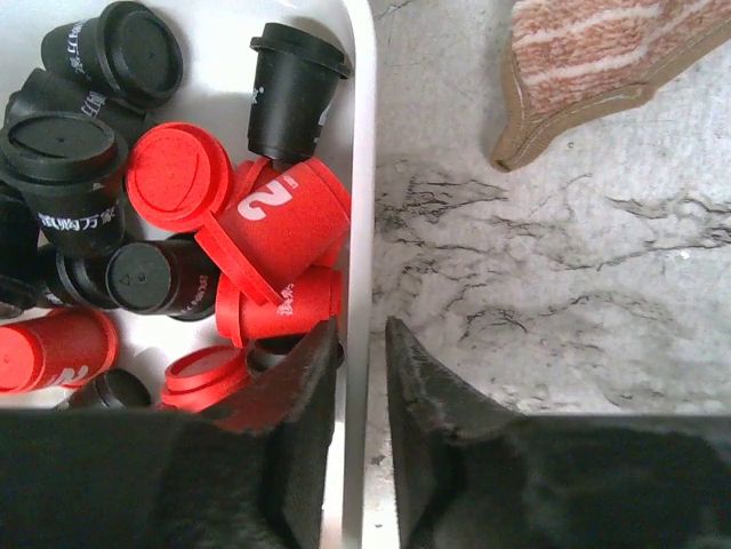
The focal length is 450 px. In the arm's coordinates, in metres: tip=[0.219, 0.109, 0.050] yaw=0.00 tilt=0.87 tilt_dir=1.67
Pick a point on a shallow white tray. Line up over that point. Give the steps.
Shallow white tray: pixel (214, 31)
Spot straight below the gripper: (366, 319)
Error right in the image: about -0.059 m
Error up in the image: about 0.116 m
Image right, in the arm's axes = (cos(yaw), sin(yaw)) = (cos(0.00), sin(0.00)) = (1.000, 0.000)
Image up, in the arm's axes = (-sin(yaw), cos(yaw)) = (0.000, 1.000)
Move = error right * image right + error up * image up = -0.059 * (1.000, 0.000) + 0.116 * (0.000, 1.000) = (-0.059, 0.116) m
Target = tip + move = (0.219, 0.109) + (-0.059, 0.116) = (0.160, 0.225) m
Length of the move = sqrt((-0.059)^2 + 0.116^2) = 0.130 m
Lined up before the move (within 0.02 m)? 0.130 >= 0.02, so no
